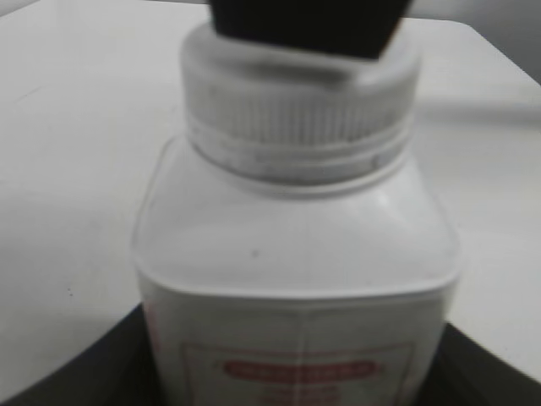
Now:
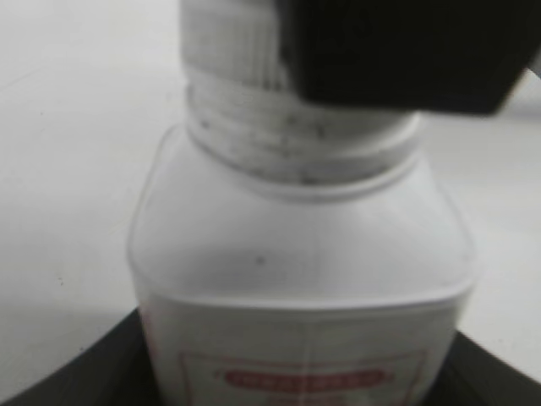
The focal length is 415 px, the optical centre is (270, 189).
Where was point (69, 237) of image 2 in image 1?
[75, 244]
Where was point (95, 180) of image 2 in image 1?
[100, 189]
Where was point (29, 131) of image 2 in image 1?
[36, 142]
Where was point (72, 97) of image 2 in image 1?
[78, 109]
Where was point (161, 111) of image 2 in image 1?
[164, 121]
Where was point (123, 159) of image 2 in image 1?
[128, 168]
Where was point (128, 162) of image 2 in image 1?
[132, 172]
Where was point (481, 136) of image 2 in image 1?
[480, 143]
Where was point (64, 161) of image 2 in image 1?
[70, 171]
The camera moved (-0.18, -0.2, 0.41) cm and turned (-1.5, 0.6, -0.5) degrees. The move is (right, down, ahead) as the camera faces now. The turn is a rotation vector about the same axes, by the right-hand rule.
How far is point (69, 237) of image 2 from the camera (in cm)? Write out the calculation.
Match in image 1: (75, 244)
Lens distortion: small
With the camera's turn undone = (75, 244) rotated by (1.5, -0.6, 0.5) degrees = (70, 232)
Disparity in y = 232 - 237 = -5 px, too small to triangulate
Depth ≈ 19.6 cm
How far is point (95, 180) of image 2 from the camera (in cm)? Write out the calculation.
Match in image 1: (100, 189)
Lens distortion: small
With the camera's turn undone = (100, 189) rotated by (1.5, -0.6, 0.5) degrees = (95, 177)
Disparity in y = 177 - 180 = -3 px, too small to triangulate
Depth ≈ 23.0 cm
